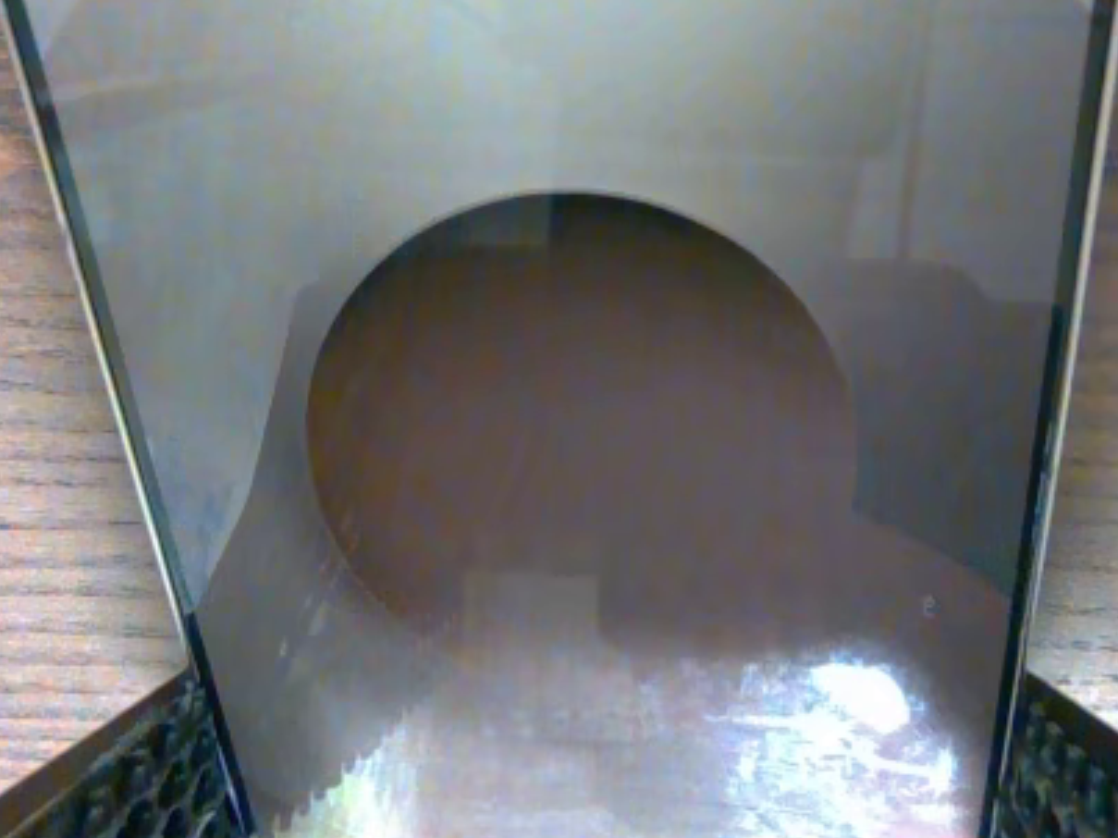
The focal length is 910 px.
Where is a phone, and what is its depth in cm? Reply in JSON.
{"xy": [578, 198], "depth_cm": 7.0}
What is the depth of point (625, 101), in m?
0.07
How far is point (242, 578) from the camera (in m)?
0.08
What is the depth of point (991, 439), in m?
0.08
